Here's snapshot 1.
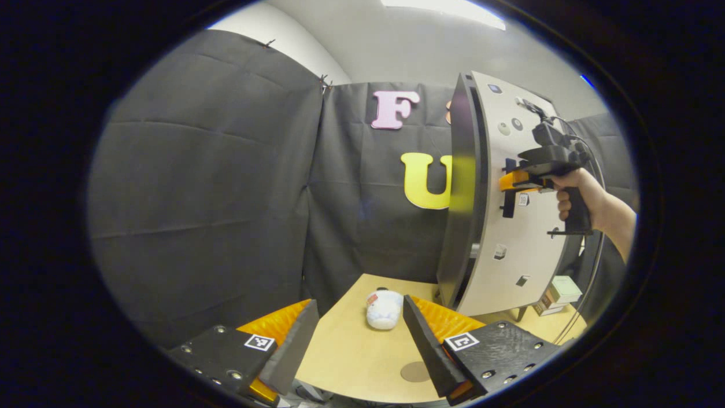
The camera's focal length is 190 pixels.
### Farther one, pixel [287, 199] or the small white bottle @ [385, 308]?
Pixel [287, 199]

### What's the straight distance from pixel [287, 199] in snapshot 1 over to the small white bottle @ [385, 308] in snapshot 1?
About 71 centimetres

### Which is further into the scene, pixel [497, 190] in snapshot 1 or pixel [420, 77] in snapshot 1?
Pixel [420, 77] in snapshot 1

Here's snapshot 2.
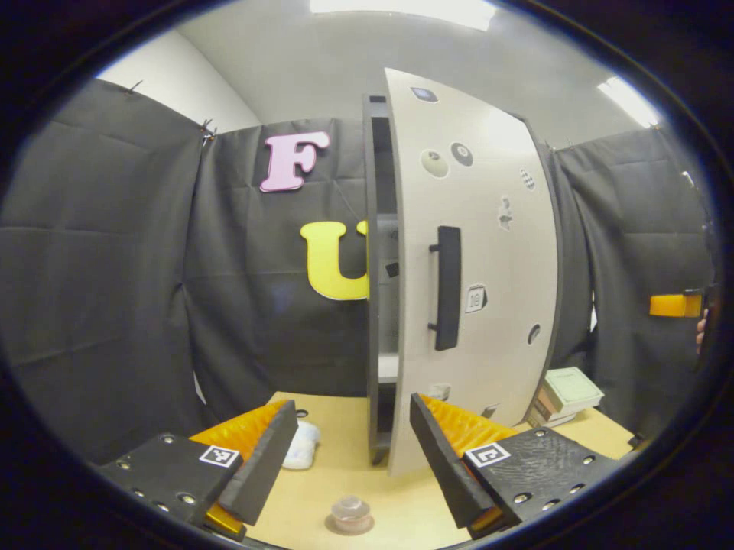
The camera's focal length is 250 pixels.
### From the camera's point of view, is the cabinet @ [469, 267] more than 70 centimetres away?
Nope

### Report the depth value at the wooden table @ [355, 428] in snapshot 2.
About 65 centimetres

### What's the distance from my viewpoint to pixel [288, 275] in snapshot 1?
About 85 centimetres

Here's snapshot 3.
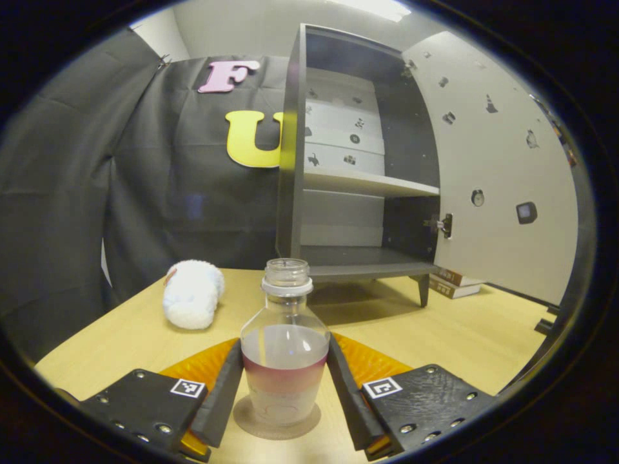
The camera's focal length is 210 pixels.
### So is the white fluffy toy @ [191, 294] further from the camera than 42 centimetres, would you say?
Nope

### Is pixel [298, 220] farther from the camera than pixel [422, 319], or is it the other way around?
Pixel [422, 319]

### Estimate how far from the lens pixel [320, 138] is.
About 63 centimetres

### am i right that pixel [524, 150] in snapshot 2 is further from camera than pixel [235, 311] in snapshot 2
Nope

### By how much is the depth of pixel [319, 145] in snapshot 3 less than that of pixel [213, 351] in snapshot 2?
17 centimetres

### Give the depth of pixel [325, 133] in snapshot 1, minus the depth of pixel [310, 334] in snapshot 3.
90 centimetres

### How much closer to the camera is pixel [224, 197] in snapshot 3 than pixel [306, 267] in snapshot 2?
13 centimetres

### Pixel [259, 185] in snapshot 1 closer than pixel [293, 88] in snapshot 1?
Yep

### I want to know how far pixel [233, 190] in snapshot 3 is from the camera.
About 74 centimetres

